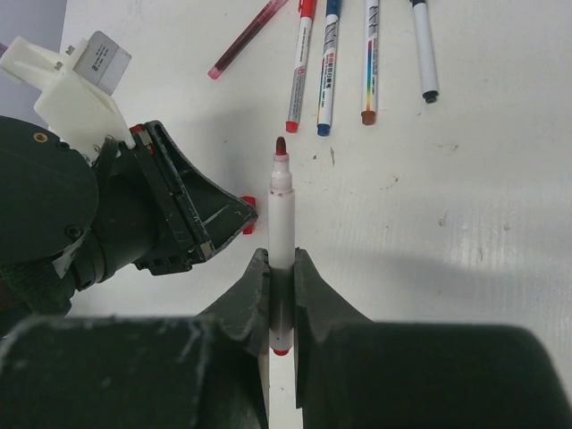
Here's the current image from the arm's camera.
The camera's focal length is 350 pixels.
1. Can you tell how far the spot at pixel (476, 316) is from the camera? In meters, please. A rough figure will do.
0.21 m
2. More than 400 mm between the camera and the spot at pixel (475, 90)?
no
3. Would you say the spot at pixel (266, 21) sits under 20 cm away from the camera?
no
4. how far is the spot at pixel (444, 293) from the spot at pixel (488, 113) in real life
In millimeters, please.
116 mm
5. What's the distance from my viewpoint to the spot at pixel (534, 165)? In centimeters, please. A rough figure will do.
20 cm
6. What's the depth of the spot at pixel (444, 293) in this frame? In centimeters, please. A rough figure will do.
22 cm
